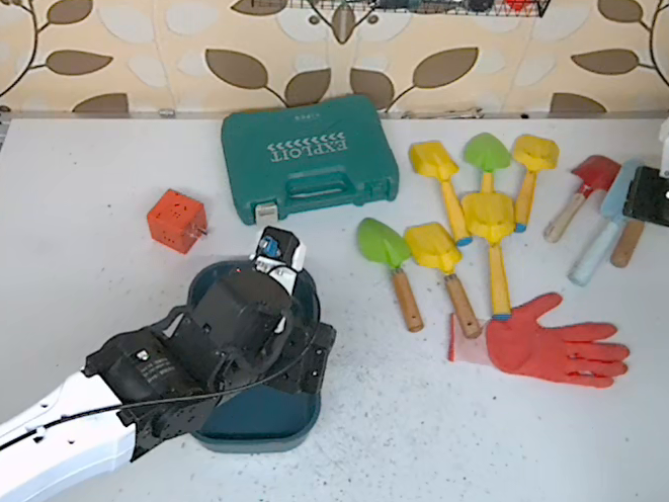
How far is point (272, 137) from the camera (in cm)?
114.4
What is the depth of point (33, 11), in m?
1.114
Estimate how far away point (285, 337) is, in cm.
69.1
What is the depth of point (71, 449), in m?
0.493
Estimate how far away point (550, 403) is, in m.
0.917
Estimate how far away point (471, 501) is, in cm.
84.9
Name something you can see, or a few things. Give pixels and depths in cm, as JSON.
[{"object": "green round shovel", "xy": [377, 240], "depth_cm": 105.9}, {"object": "green shovel orange handle", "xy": [484, 152], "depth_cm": 117.2}, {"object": "yellow shovel blue handle", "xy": [428, 159], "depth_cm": 115.1}, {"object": "yellow shovel wooden handle", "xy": [535, 155], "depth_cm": 115.5}, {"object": "green tool case", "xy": [319, 153], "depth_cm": 111.4}, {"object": "red cube", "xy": [176, 220], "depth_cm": 103.5}]
